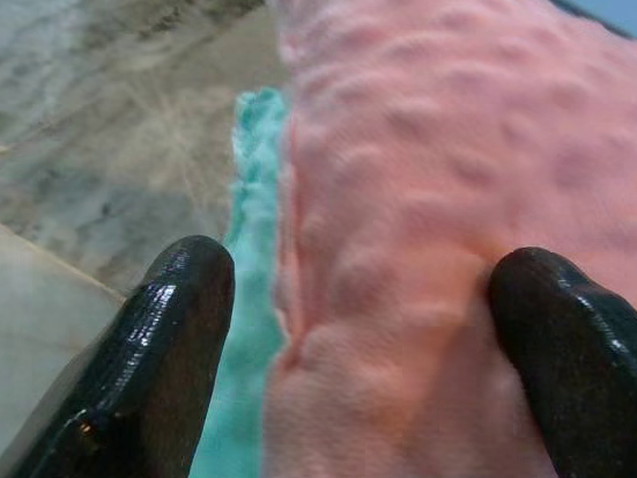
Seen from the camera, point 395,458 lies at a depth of 8.3 cm.
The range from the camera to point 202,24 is 96.8 cm.
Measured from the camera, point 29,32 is 78.6 cm away.
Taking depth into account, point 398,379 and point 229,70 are 90.9 cm apart.
